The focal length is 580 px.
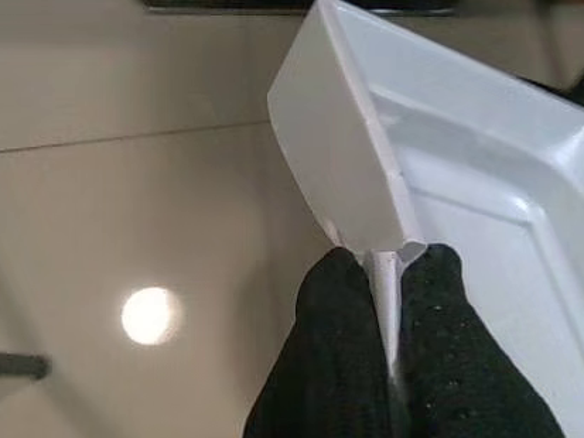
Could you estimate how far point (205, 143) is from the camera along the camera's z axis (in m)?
0.82

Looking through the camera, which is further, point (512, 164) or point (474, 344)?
point (512, 164)

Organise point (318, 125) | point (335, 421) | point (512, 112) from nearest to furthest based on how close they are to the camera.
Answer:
point (335, 421) < point (318, 125) < point (512, 112)

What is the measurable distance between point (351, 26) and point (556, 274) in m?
0.12

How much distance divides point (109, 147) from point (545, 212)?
28.37 inches

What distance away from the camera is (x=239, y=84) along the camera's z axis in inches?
33.26

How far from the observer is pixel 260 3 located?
870 mm

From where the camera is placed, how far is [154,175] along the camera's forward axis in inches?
31.96

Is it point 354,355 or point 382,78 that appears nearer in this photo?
point 354,355

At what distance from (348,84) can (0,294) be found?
76.1 centimetres

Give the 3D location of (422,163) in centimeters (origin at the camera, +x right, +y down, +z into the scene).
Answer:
(4.4, -1.9, 19.3)

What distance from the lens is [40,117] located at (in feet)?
2.78

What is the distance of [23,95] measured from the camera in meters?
0.86

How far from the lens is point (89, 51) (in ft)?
2.85

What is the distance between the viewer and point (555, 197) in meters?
0.20

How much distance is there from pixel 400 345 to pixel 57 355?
743mm

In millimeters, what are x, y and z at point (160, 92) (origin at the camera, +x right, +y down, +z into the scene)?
(-190, -183, 847)

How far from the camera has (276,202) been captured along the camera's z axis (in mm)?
789

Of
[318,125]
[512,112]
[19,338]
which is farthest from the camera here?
[19,338]

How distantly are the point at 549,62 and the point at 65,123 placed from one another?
2.343 feet

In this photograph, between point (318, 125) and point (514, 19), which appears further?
point (514, 19)

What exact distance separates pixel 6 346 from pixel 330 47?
0.74 metres

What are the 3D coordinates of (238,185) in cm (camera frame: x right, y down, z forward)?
(-7.3, -4.5, 80.0)
